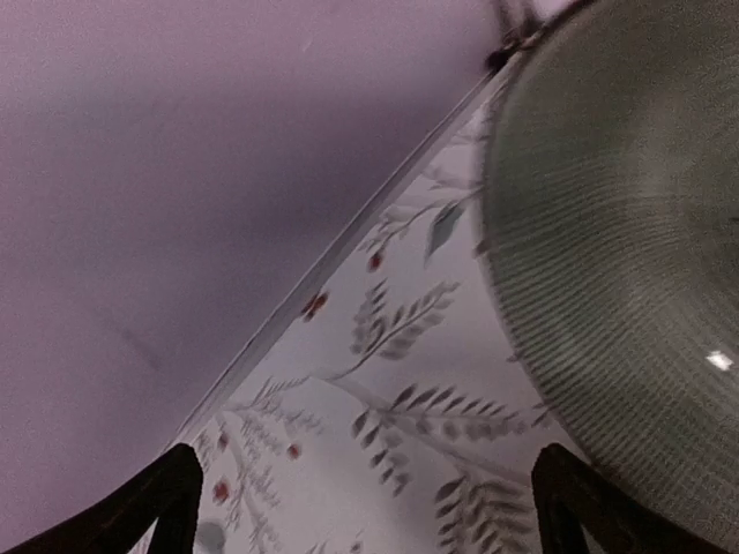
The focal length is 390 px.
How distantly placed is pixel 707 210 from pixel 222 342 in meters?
0.269

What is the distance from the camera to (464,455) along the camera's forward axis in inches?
4.67

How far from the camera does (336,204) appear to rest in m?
0.252

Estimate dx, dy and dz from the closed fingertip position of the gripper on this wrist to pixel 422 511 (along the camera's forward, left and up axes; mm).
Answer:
(21, -18, -29)

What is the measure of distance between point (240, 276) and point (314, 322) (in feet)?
0.261

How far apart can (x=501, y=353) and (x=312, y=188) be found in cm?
15.6

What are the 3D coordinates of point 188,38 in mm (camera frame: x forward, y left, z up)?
(153, 85, 111)

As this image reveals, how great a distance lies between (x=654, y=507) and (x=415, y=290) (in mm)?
121

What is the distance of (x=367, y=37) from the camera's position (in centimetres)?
20.7

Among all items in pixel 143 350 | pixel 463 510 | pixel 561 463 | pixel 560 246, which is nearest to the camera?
pixel 561 463

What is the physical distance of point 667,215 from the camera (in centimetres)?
11.6

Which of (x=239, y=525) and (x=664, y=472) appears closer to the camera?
(x=664, y=472)

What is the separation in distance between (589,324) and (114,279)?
0.223 m

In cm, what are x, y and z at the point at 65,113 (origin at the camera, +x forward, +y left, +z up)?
(13.3, 13.7, 7.2)

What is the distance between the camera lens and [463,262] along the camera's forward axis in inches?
6.17

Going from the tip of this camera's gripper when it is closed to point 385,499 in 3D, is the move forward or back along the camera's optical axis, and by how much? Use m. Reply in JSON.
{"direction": "forward", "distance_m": 0.029}

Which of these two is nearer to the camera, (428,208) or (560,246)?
(560,246)

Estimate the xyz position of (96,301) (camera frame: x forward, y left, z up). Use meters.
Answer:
(0.182, 0.149, -0.017)

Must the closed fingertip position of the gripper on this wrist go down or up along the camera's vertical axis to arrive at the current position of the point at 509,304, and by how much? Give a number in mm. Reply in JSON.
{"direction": "up", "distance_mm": 40}

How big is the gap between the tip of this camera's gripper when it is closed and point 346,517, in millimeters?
49

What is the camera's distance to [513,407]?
0.119 meters

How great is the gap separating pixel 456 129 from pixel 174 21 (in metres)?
0.158

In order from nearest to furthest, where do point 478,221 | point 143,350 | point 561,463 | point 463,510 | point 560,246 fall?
point 561,463 < point 463,510 < point 560,246 < point 478,221 < point 143,350

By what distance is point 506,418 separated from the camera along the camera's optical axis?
11.8 centimetres

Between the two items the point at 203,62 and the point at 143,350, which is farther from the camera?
the point at 143,350

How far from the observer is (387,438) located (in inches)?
5.29

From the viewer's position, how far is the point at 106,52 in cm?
13.2
